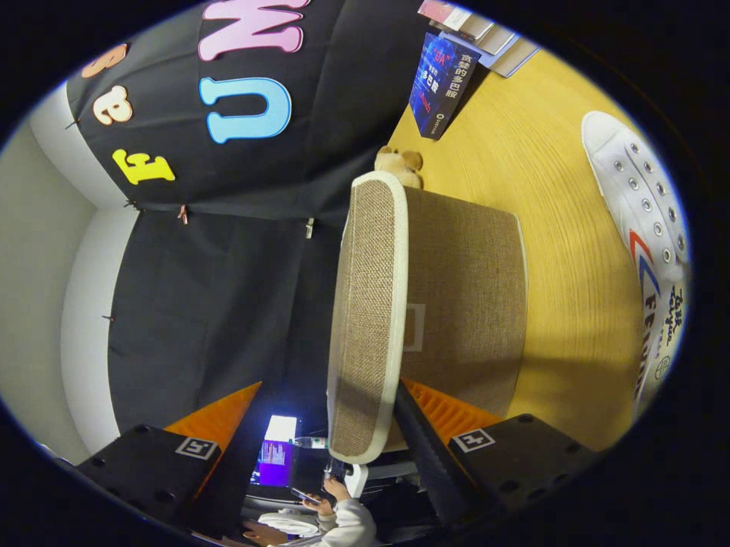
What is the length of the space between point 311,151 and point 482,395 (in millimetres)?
987

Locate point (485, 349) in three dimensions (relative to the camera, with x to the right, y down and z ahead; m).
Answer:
(0.111, 0.076, 0.197)

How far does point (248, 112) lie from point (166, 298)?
104.1 centimetres

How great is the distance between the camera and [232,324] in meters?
0.989

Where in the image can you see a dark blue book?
(442,85)

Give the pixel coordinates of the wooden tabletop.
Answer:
(560, 305)

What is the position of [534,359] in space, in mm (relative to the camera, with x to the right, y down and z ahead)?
(182, 98, 202)

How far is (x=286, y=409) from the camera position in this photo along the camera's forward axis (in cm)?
89.9

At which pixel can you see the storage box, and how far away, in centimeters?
(445, 305), 19.0 centimeters

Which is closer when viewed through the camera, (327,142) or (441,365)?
(441,365)

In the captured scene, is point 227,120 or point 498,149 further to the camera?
point 227,120

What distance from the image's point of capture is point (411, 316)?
0.587 feet

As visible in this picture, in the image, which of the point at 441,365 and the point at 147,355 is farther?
the point at 147,355

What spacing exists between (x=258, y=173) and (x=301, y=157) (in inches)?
8.78

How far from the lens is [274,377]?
3.098ft

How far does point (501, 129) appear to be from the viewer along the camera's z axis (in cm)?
25.3

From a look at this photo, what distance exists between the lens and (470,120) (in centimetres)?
31.9

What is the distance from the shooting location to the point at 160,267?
0.983 m

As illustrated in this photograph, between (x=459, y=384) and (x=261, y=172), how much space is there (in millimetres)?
1102

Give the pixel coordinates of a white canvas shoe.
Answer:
(648, 228)

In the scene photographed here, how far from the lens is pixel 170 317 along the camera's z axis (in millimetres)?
924

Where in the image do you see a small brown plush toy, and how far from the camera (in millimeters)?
[399, 165], 521 millimeters

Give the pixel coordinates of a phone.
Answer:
(306,497)
